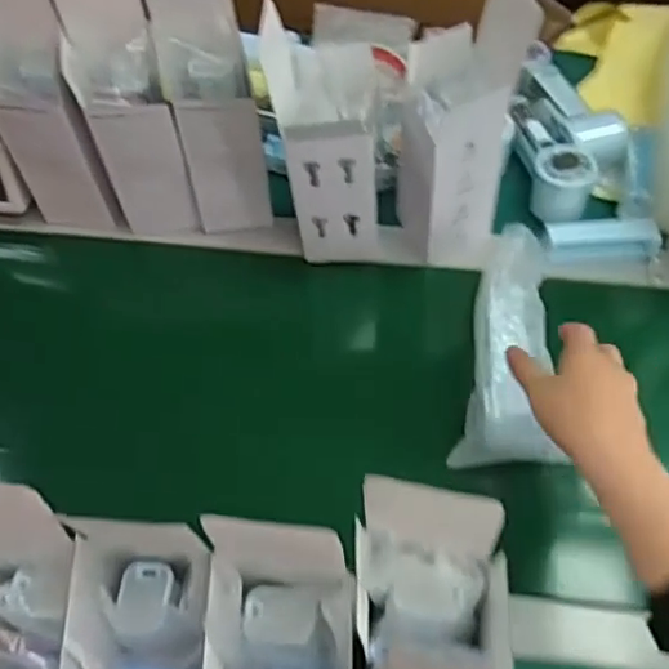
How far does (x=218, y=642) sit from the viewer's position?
1.268ft

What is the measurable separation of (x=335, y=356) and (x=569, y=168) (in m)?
0.325

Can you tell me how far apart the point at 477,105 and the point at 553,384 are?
25.7 cm

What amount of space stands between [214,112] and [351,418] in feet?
1.258

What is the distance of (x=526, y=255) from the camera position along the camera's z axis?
2.129 feet

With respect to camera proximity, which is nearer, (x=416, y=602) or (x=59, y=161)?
(x=416, y=602)

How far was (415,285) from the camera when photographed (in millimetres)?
800

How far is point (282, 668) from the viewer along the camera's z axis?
40.8 cm

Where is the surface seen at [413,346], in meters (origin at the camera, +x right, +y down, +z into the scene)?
(0.089, 0.013, 0.832)

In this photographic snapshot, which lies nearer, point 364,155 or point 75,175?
point 364,155

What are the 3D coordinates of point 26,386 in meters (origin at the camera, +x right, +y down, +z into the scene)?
(-0.428, 0.072, 1.037)

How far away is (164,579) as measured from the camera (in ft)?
1.401

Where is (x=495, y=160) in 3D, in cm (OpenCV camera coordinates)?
(14.2, -15.3, 65.1)

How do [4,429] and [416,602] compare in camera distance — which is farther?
[4,429]

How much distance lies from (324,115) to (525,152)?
26.6 centimetres

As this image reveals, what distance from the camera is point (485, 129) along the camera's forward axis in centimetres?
60.9

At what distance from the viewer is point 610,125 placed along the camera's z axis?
0.731m

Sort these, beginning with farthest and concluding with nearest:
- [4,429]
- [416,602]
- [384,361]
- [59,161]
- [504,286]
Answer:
1. [4,429]
2. [384,361]
3. [59,161]
4. [504,286]
5. [416,602]

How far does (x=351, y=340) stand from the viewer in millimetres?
842

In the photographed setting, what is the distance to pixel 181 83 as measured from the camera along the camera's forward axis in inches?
25.42

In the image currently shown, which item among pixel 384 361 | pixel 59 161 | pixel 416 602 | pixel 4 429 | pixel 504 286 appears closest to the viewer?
pixel 416 602

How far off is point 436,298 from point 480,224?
0.127 m

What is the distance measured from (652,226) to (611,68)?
0.824 ft
